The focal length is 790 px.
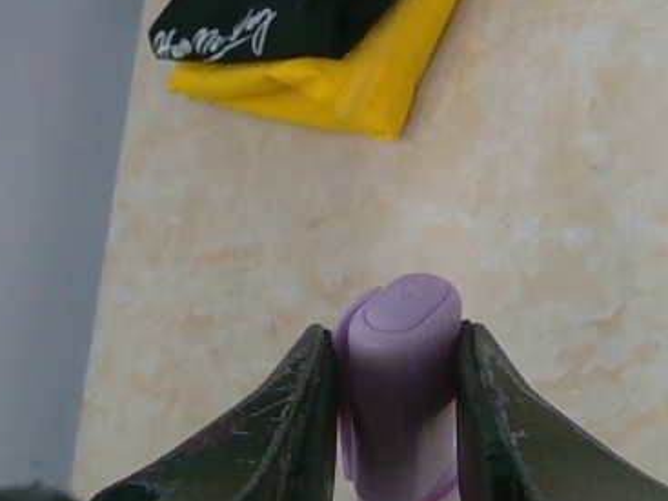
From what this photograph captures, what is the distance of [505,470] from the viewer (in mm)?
82

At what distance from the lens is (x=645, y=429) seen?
0.398 m

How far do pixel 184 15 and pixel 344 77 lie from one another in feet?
0.656

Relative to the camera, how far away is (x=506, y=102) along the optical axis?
1.642 feet

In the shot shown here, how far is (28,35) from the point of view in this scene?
749mm

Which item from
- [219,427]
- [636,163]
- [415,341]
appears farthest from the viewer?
[636,163]

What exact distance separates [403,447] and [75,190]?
68.6cm

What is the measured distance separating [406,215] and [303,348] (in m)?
0.406

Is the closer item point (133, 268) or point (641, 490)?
point (641, 490)

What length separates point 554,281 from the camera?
0.451 metres

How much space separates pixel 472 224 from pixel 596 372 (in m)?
0.124

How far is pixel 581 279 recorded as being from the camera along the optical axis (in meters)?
0.440

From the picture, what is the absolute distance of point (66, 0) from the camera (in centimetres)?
78.3

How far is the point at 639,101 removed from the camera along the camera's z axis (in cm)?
44.4

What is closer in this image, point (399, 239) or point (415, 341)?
point (415, 341)

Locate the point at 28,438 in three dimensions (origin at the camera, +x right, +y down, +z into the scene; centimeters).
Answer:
(-26.0, 16.1, 71.3)

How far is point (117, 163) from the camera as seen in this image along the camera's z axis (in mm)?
809

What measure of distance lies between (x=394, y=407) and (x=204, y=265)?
0.518 metres

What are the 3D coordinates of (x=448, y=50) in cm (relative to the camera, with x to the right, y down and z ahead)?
(8.1, -14.0, 54.2)

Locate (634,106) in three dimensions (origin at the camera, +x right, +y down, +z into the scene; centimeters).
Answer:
(17.7, -8.5, 44.5)

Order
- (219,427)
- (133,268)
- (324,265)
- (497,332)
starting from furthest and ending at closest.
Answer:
(133,268), (324,265), (497,332), (219,427)

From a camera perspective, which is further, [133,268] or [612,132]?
[133,268]

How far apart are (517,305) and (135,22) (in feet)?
1.844
